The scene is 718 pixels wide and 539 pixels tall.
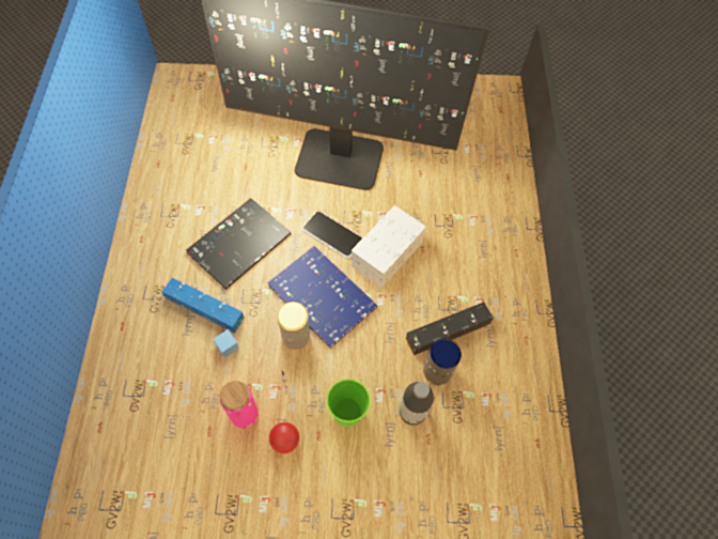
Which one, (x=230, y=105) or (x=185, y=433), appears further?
(x=230, y=105)

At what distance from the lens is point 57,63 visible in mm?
1205

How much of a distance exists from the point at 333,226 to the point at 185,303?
412 mm

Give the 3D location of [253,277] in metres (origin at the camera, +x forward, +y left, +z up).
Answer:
(1.487, 0.257, -0.019)

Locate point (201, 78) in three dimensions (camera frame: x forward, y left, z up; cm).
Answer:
(178.7, 46.3, 55.9)

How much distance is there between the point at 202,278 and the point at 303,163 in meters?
0.42

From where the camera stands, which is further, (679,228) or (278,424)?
(679,228)

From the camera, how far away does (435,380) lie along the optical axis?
1.34 m

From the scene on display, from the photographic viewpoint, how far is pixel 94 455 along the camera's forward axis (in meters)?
1.28

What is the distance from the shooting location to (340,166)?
1.64 meters

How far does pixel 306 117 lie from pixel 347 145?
14.2 cm

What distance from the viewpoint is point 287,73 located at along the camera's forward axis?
4.646ft

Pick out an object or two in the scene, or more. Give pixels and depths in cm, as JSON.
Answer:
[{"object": "block", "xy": [225, 343], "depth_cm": 136.3}, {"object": "book", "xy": [323, 295], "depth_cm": 145.4}, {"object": "phone", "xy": [331, 233], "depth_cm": 154.3}, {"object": "can", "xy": [294, 325], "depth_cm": 129.9}]

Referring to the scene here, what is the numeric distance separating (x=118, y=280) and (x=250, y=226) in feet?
1.13

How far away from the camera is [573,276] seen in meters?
1.35

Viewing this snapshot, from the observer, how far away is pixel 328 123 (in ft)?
5.04

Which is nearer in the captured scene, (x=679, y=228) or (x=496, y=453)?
(x=496, y=453)

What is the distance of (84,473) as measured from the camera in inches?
49.62
